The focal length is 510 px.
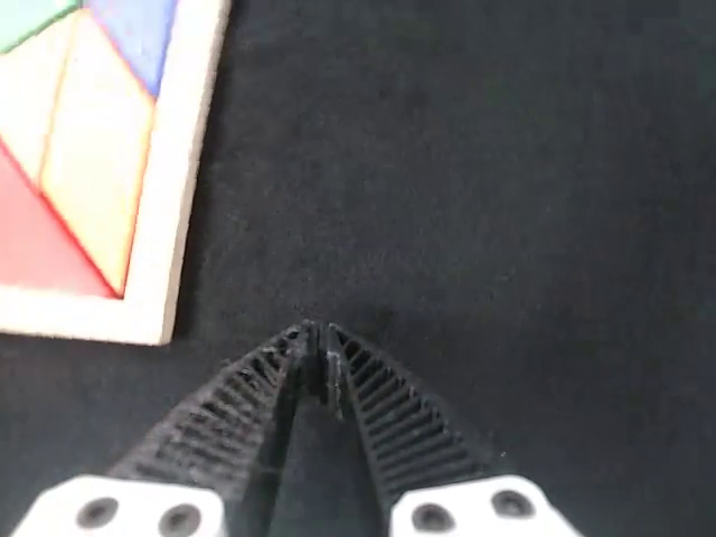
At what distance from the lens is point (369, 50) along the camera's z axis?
15.8 centimetres

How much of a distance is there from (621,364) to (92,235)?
0.161 m

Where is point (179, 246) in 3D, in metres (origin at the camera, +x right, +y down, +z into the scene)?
(-0.052, -0.004, 0.153)

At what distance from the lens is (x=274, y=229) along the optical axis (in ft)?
0.507

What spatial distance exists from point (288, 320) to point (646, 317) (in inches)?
4.19

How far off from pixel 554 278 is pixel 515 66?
6.6 cm

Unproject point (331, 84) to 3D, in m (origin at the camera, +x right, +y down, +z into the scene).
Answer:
(-0.006, -0.055, 0.158)

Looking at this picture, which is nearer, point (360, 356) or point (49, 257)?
point (360, 356)

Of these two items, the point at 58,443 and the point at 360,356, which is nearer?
the point at 360,356

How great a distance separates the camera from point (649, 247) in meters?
0.153

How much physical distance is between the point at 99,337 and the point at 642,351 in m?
0.160

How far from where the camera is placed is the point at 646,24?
6.19 inches

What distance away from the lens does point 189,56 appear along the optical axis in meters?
0.155

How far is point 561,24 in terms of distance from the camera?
6.20 inches

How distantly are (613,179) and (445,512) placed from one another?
0.120 m

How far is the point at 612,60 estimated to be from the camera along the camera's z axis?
15.7 centimetres

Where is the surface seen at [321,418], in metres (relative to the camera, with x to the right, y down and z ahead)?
(-0.009, 0.047, 0.150)

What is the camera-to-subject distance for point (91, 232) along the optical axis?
152 mm

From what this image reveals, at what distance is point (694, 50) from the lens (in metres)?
0.157

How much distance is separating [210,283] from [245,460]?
0.078 metres
